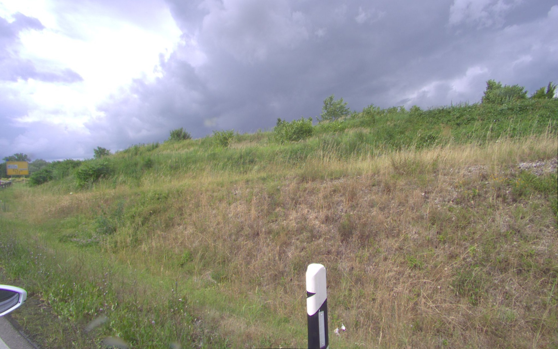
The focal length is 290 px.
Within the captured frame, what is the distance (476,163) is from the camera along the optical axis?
21.1 feet

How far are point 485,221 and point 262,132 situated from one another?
81.1ft

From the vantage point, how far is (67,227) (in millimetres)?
9774

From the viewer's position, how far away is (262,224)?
271 inches

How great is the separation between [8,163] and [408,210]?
3737 inches

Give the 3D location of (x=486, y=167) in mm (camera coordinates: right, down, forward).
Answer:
(4244, -243, 5851)

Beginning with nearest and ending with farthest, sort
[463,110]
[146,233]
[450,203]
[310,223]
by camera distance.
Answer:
[450,203], [310,223], [146,233], [463,110]

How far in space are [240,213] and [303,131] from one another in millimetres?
14908

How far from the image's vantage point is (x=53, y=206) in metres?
13.1

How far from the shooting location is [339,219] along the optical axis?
618cm

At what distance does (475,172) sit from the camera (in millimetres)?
5962

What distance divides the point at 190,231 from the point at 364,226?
453 cm

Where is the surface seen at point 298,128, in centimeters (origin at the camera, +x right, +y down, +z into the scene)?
(142, -368, 2124)

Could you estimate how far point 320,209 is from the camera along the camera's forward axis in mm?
6586

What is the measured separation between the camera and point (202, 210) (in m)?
8.44

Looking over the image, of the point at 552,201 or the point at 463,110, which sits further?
the point at 463,110

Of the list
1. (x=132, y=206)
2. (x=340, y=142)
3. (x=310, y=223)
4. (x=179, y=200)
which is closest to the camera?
(x=310, y=223)

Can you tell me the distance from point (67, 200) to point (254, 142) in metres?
13.3

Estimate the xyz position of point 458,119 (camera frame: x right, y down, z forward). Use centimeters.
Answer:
(1121, -361, 1787)

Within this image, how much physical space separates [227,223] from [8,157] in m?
91.0

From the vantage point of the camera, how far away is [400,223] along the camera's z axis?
17.5 feet

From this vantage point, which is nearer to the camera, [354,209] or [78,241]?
[354,209]

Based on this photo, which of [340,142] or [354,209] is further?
[340,142]
